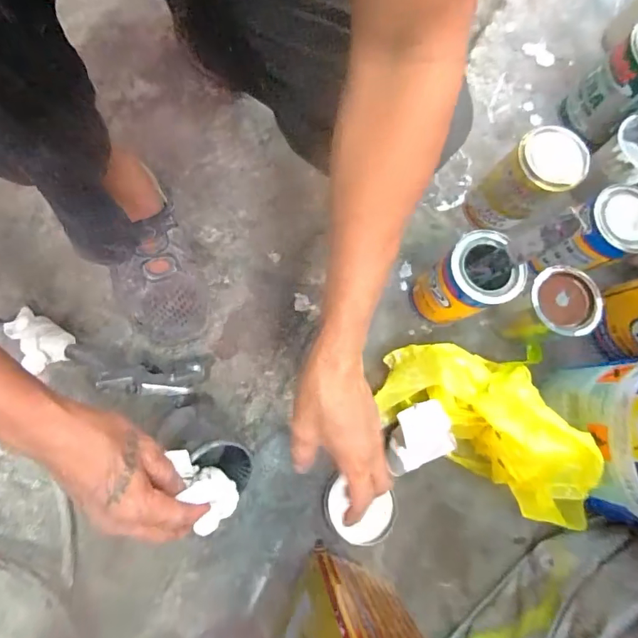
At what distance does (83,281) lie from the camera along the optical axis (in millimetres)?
566

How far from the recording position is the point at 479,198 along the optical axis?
551 mm

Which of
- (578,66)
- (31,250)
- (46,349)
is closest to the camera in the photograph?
(46,349)

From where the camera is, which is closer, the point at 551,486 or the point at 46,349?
the point at 551,486

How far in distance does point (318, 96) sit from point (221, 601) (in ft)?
1.747

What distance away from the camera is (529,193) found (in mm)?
475

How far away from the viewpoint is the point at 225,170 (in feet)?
2.036

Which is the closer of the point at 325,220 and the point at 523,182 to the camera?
the point at 523,182

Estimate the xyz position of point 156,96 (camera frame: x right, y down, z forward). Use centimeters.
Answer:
(-24.4, -33.6, 61.6)

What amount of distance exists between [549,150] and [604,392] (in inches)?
9.82

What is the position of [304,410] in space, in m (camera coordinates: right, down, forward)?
(-0.014, 0.077, 0.384)

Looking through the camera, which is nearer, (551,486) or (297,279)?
(551,486)

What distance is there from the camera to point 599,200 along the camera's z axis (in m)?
0.464

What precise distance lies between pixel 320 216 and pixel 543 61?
0.404 m

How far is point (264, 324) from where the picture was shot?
591 millimetres

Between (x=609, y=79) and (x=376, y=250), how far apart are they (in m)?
0.435

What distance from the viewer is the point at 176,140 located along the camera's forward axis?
2.010 ft

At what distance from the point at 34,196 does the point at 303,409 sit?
0.505 metres

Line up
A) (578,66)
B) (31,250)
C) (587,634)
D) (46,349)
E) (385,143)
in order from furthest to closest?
1. (578,66)
2. (31,250)
3. (46,349)
4. (587,634)
5. (385,143)

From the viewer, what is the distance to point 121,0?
2.071 feet

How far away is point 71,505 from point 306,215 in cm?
46.6

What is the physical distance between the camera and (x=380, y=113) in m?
0.307

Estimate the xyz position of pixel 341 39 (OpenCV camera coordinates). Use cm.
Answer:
(2.0, -26.7, 39.9)
